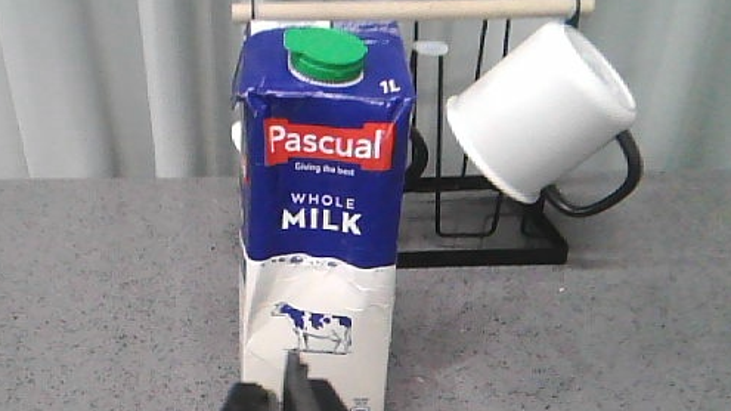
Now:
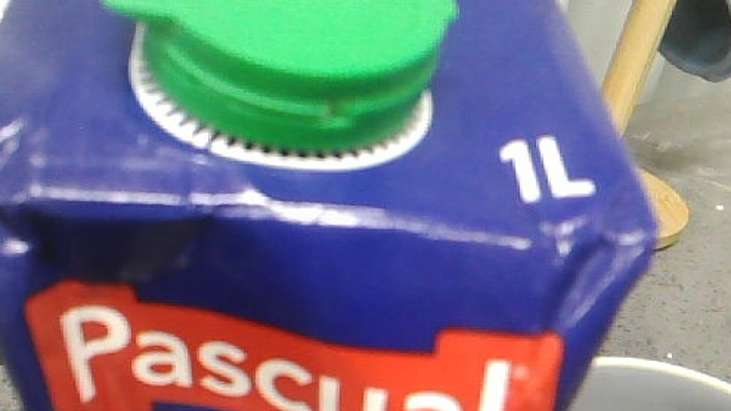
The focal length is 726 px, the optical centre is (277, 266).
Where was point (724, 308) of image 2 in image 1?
out of view
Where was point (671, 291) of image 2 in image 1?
out of view
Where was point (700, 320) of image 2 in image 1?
out of view
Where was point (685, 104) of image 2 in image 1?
out of view
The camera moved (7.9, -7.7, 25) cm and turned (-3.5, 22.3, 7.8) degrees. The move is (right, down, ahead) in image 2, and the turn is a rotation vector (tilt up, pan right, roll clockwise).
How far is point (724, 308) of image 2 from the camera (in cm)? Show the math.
In image 1: out of view, so can't triangulate
Depth ≈ 39.0 cm
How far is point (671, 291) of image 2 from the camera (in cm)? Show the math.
In image 1: out of view, so can't triangulate
Depth ≈ 39.6 cm
